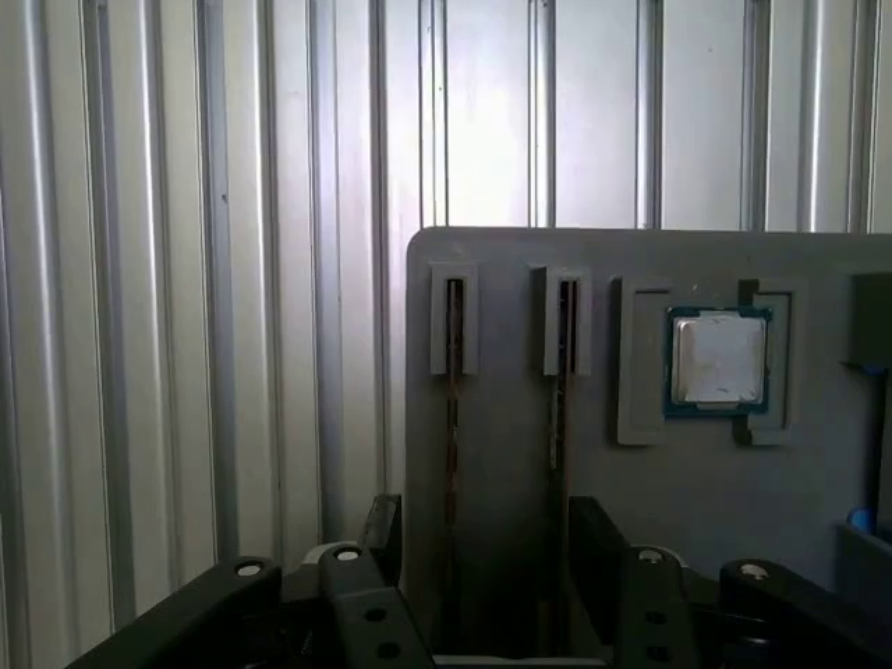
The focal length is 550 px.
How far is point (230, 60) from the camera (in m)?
0.194
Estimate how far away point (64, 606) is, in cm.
20.4
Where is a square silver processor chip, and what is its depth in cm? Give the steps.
Position in the image: (717, 344)
Endpoints: (716, 408), (720, 311)
Apparent size = sqrt((720 - 716)**2 + (408 - 311)**2) = 97 px
Physical size ~ 3.3 cm
Distance from the camera = focal length * physical size / apparent size = 550 * 3.3 / 97 = 18.7 cm
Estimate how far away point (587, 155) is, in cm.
19.8
